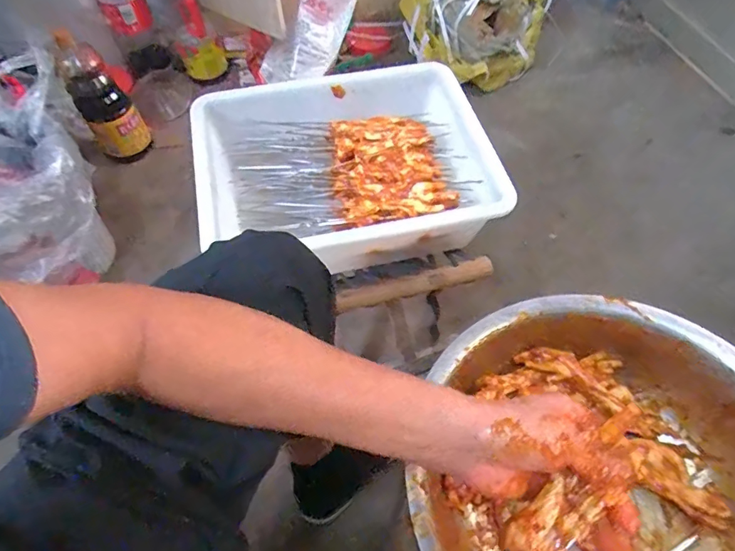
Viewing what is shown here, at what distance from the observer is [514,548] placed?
302 millimetres

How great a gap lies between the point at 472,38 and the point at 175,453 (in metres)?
1.102

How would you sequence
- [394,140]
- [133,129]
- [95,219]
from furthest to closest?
1. [133,129]
2. [95,219]
3. [394,140]

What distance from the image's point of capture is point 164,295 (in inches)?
11.80

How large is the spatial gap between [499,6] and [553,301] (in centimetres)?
87.4

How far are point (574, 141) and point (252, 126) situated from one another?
802mm

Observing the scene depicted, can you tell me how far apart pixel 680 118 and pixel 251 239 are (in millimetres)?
1162

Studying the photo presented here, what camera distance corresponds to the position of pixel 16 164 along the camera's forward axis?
0.775 metres

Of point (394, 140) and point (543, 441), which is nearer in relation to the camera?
point (543, 441)

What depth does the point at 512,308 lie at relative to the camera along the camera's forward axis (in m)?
0.510

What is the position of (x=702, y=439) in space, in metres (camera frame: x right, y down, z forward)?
(0.344, 0.168, 0.482)

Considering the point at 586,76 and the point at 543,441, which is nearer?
the point at 543,441

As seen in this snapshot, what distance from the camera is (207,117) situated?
0.616 metres

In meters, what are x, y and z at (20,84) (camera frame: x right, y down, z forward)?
(-0.602, -0.332, 0.815)

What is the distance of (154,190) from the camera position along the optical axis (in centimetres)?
100.6

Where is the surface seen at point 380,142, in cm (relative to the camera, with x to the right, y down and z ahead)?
(1.7, -17.8, 62.8)

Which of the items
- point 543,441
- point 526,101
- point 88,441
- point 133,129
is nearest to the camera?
point 543,441

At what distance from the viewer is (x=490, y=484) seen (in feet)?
1.036

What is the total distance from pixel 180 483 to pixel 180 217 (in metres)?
0.789

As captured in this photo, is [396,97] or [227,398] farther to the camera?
[396,97]

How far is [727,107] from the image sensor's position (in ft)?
3.687

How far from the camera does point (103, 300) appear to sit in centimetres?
27.0

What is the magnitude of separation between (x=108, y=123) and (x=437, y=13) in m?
0.809
